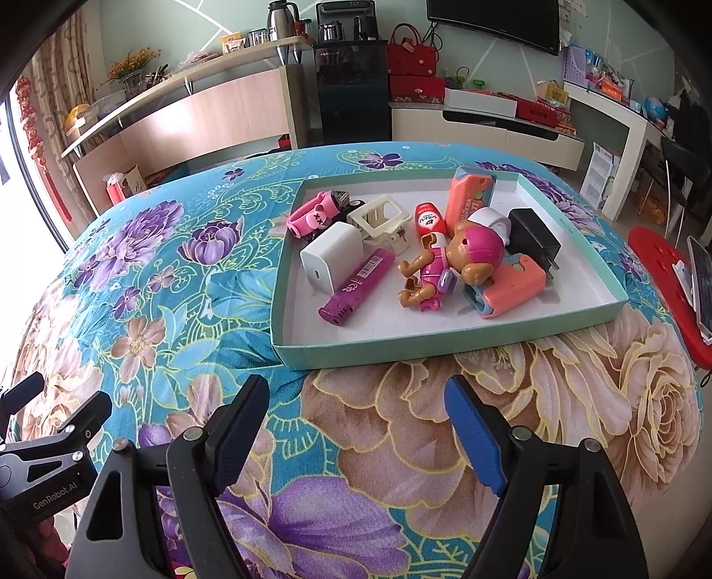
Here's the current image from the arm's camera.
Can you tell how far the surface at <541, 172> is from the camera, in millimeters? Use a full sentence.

From where the picture was taken, the surface at <541, 172> is about 366 millimeters away.

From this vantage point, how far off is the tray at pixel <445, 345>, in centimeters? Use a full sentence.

The tray at pixel <445, 345> lies at roughly 16.2 centimeters from the camera.

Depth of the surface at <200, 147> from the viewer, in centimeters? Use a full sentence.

The surface at <200, 147> has a depth from the camera of 121.4 centimeters.

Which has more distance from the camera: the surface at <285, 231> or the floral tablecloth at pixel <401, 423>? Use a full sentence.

Between the floral tablecloth at pixel <401, 423> and the surface at <285, 231>, the object deeper in the scene is the surface at <285, 231>.

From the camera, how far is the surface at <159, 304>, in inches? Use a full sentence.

The camera sees the surface at <159, 304> at a depth of 8.9 inches.

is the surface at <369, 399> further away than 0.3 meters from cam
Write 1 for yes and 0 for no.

0

